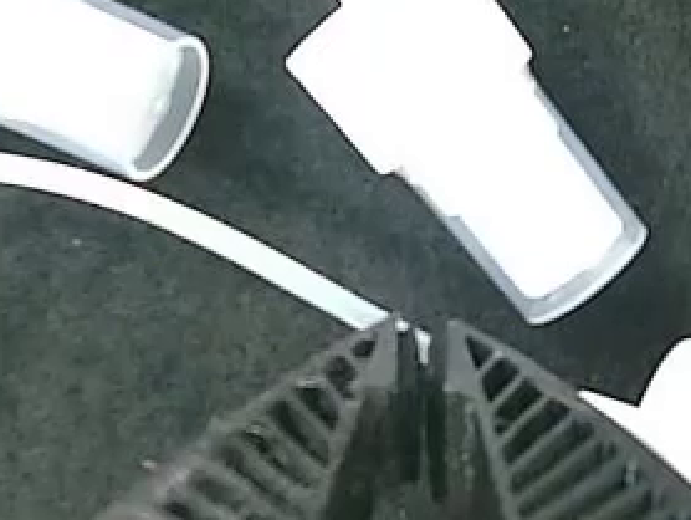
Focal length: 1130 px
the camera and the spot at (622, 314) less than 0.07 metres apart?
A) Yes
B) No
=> B
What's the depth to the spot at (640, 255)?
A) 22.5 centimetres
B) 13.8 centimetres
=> B
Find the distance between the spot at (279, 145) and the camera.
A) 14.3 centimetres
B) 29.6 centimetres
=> A
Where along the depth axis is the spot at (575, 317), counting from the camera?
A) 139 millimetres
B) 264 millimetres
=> A
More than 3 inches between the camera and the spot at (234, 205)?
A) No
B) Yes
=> B
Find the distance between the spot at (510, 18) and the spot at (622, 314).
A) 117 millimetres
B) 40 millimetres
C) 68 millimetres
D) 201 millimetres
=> B
